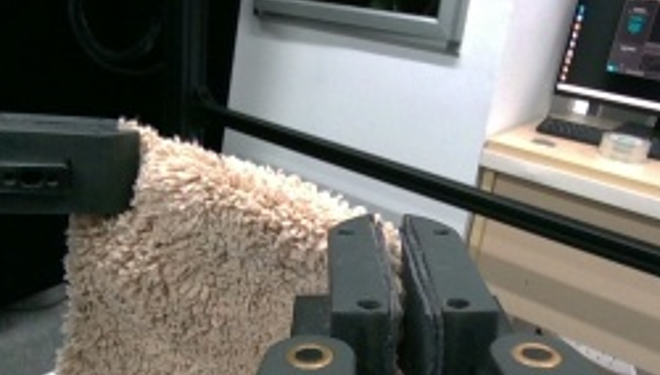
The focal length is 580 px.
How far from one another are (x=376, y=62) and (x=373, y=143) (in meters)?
0.205

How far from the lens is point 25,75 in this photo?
1.338m

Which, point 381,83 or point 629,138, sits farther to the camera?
point 381,83

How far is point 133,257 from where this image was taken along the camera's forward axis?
6.78 inches

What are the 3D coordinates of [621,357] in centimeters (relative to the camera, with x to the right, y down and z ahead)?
(66.9, 39.0, 127.4)

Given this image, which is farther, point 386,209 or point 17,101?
point 386,209

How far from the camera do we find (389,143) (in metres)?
1.471

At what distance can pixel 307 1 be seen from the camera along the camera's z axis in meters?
1.525

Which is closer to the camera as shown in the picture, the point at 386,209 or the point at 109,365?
the point at 109,365

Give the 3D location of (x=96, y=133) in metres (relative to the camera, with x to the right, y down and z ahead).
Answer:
(-0.064, -0.015, 0.159)

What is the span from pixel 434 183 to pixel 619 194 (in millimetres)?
396

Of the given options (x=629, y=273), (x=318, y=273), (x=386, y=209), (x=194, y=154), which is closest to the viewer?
(x=318, y=273)

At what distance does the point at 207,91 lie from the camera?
149.2cm

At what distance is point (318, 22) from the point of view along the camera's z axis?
1.525 metres

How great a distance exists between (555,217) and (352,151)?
1.432 feet

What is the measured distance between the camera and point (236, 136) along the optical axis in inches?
72.14

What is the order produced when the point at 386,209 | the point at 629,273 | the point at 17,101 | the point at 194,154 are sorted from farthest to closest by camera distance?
the point at 386,209 > the point at 17,101 > the point at 629,273 > the point at 194,154

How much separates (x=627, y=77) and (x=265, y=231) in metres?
1.604

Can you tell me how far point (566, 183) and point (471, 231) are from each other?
0.283m

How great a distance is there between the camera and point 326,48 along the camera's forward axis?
1.526 metres

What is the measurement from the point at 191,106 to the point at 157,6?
290mm

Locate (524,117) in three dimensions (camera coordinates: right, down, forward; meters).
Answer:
(0.504, -0.180, 1.495)

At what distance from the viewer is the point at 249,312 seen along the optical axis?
16.4cm
